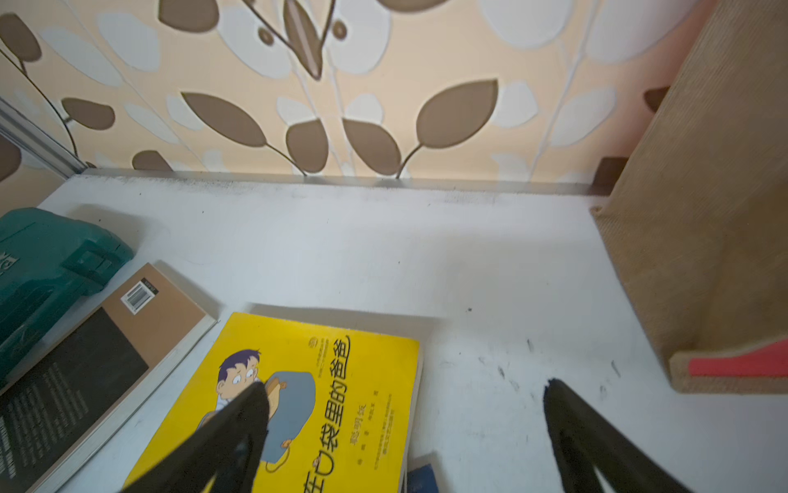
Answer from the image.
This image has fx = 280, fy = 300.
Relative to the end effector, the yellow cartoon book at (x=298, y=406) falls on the left.
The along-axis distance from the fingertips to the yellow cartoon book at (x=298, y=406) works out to 8.9 cm.
